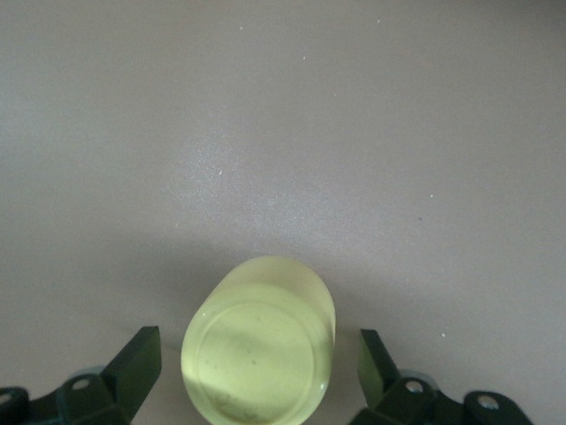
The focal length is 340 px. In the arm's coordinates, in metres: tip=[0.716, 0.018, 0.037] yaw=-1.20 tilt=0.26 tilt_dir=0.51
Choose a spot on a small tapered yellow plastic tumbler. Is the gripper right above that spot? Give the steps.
Small tapered yellow plastic tumbler: at (258, 341)
Going straight down, the gripper lands at: (262, 338)
Gap right in the picture ≈ 0.003 m
Gap up in the picture ≈ 0.008 m
Picture right, in the arm's axes = (cos(yaw), sin(yaw)) = (cos(-1.20), sin(-1.20)) = (0.362, -0.932)
Picture up, in the arm's axes = (-sin(yaw), cos(yaw)) = (0.932, 0.362)
Move = gap right · picture right + gap up · picture up = 0.003 · (0.362, -0.932) + 0.008 · (0.932, 0.362) = (0.009, 0.000) m
Goal = tip + move = (0.716, 0.018) + (0.009, 0.000) = (0.725, 0.018) m
Distance to move = √(0.009² + 0.000²) = 0.009 m
Lined up (within 0.02 m)? 0.009 < 0.02, so yes
